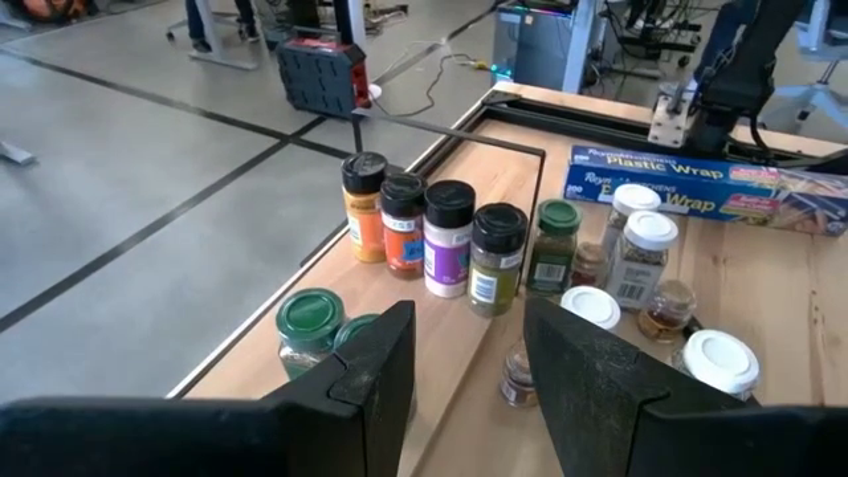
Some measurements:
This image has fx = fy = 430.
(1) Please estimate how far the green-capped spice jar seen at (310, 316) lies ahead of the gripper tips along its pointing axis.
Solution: 14.8 cm.
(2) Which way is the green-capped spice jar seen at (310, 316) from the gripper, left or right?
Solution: Left.
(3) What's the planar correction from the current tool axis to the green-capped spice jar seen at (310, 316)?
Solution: 8.6 cm left, then 8.4 cm down.
